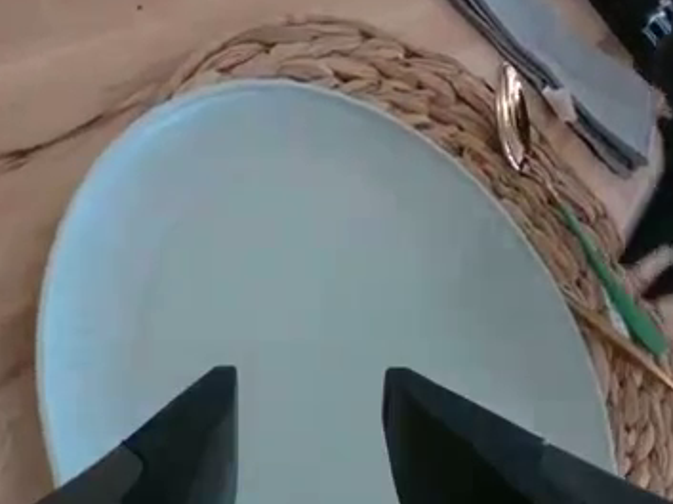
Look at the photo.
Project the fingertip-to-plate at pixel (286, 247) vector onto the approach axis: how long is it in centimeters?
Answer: 15.0
